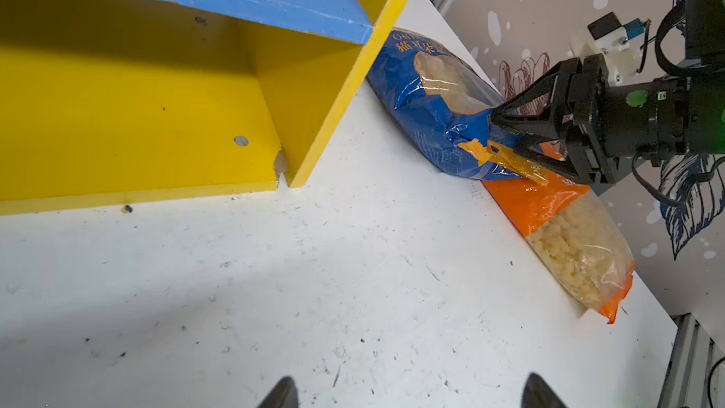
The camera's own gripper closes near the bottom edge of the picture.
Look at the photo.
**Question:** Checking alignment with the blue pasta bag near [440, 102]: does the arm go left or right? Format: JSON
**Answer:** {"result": "right"}

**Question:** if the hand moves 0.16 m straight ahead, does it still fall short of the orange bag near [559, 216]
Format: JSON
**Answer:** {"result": true}

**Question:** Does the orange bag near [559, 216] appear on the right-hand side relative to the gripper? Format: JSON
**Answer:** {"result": true}

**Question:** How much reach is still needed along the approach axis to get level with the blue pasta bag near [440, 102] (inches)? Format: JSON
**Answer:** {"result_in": 12.3}

